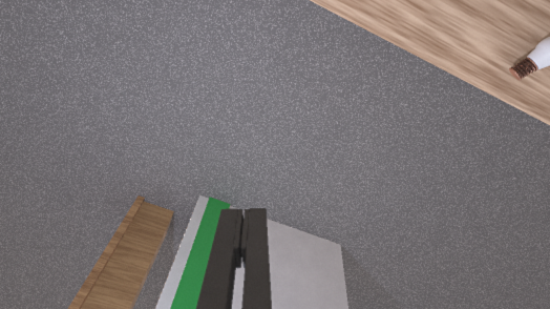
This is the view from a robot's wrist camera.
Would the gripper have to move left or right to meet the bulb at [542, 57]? Right
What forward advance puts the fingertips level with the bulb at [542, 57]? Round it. 16 cm
